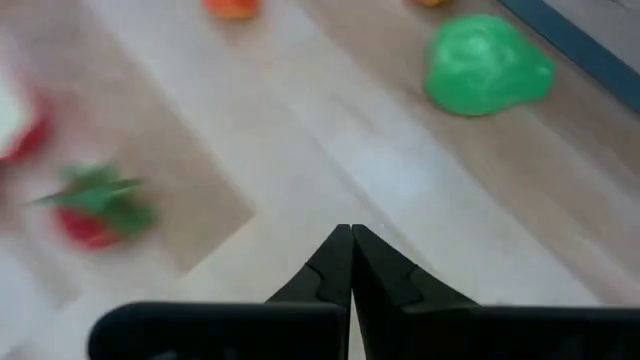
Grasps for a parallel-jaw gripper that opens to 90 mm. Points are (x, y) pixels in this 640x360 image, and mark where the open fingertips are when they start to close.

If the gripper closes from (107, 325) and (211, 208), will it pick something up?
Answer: No

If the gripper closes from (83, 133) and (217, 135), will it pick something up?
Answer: No

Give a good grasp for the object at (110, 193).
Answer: [[74, 258], [152, 166]]

